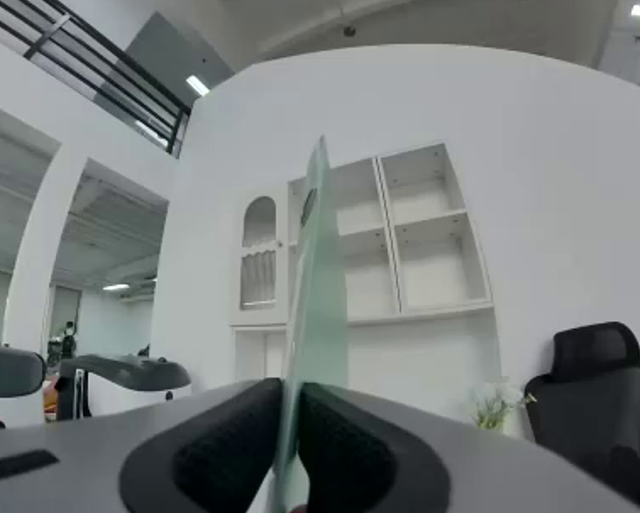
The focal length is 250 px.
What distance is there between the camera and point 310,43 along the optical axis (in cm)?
391.6

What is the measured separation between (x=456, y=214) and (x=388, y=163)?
36.6 centimetres

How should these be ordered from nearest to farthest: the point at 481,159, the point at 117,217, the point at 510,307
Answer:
1. the point at 510,307
2. the point at 481,159
3. the point at 117,217

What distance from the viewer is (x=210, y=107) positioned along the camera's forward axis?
7.480 ft

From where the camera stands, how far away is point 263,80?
6.678 feet

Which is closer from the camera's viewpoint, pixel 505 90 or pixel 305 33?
pixel 505 90

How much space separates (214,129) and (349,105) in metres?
1.292

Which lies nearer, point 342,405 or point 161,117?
point 342,405

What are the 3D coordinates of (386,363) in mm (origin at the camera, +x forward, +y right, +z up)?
(1003, 281, -439)

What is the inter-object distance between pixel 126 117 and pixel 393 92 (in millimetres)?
2621

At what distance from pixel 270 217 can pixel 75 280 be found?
19.385 ft

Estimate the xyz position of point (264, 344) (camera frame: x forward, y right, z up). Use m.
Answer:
(1.234, -0.275, -0.448)

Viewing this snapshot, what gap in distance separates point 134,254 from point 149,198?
1.849m

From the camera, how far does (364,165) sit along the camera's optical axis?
1.077 m

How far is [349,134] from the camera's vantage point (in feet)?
4.648

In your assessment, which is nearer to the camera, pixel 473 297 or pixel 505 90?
pixel 473 297

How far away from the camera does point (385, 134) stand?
1326mm

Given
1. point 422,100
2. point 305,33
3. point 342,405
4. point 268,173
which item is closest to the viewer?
point 342,405

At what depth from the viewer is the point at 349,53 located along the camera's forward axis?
171.2 centimetres

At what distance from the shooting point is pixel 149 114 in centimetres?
221.8

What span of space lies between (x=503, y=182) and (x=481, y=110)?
1.507 ft

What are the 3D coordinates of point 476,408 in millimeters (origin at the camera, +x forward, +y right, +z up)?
(623, 462, -437)

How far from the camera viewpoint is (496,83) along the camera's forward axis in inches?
45.92
